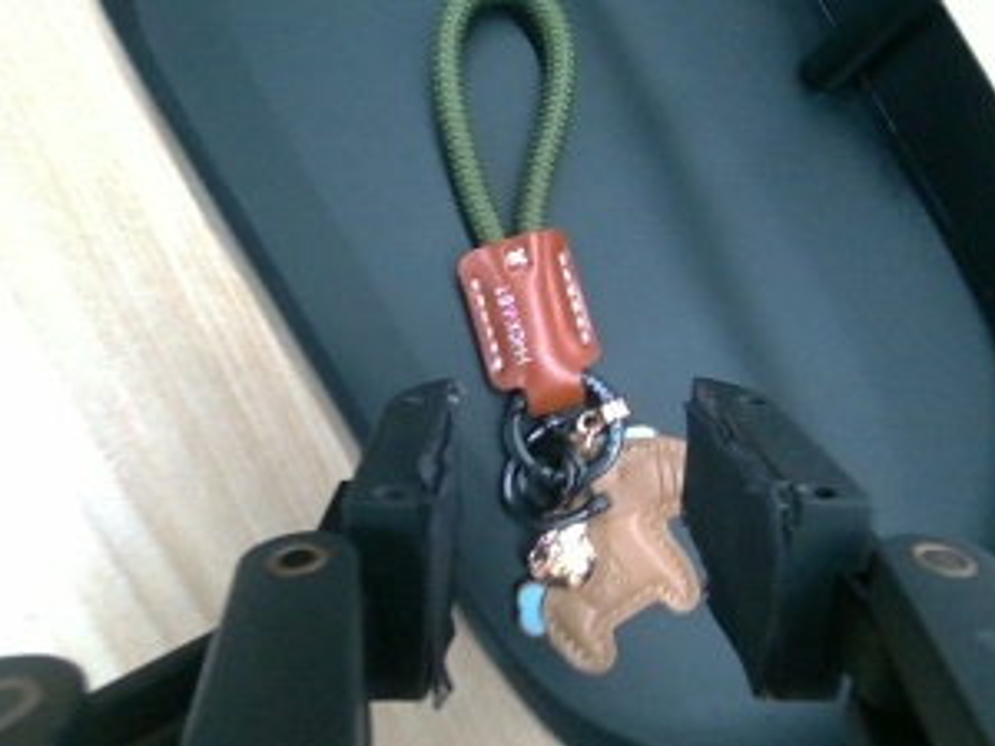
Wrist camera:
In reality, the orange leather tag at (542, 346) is 0.026 metres wide.
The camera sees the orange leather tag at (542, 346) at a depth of 0.164 metres.
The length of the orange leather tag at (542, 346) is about 0.041 metres.
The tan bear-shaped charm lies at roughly 0.169 metres from the camera.
